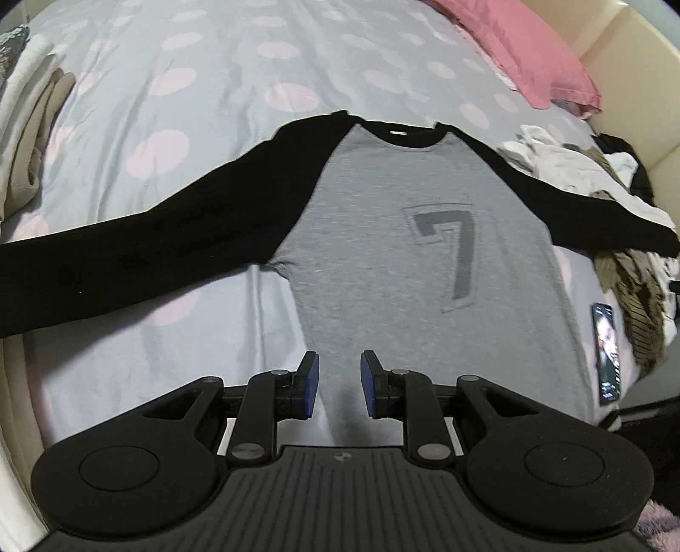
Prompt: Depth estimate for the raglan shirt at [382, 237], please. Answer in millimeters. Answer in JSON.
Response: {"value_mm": 312}

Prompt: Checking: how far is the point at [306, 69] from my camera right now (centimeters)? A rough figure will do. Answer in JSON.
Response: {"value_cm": 40}

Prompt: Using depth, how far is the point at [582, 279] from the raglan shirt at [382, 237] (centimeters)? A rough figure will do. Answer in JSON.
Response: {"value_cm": 36}

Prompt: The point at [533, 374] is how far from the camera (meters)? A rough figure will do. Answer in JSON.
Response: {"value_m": 0.30}

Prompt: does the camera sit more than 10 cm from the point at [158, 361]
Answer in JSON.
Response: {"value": true}

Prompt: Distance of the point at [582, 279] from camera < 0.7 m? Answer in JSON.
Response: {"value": true}

